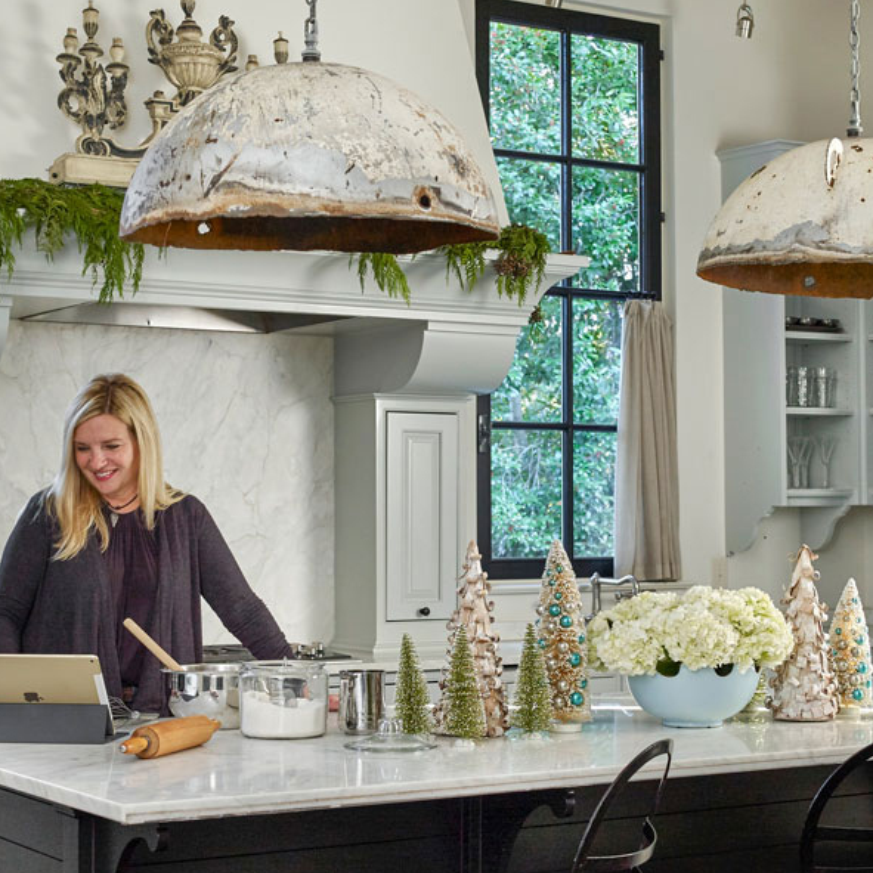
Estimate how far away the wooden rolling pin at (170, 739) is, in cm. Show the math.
Opposite edges: (122, 747), (219, 724)
Actual size parallel to the image plane ≈ 18.1 cm
Size in the image = √((219 − 122)² + (747 − 724)²) = 100 px
Focal length ≈ 1750 px
Distance = focal length × actual size ÷ size in the image = 1750 × 18.1 ÷ 100 = 316.8 cm
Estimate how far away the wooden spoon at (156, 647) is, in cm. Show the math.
Opposite edges: (123, 619), (179, 671)
Actual size parallel to the image plane ≈ 14.9 cm
Size in the image = √((179 − 123)² + (671 − 619)²) = 76 px
Distance = focal length × actual size ÷ size in the image = 1750 × 14.9 ÷ 76 = 343.1 cm
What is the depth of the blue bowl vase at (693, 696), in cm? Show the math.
Opposite edges: (628, 685), (759, 681)
Actual size parallel to the image plane ≈ 27.5 cm
Size in the image = √((759 − 628)² + (685 − 681)²) = 131 px
Distance = focal length × actual size ÷ size in the image = 1750 × 27.5 ÷ 131 = 367.4 cm
